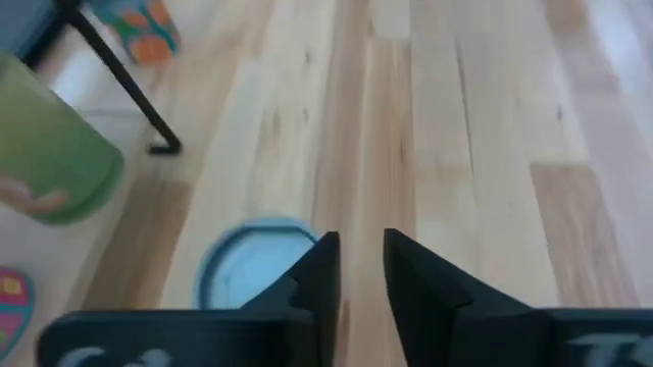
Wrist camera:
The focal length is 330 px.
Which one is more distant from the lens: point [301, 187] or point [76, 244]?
point [301, 187]
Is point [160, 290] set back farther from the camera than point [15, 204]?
yes
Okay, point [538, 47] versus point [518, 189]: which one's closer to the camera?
point [518, 189]
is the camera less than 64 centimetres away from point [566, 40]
yes
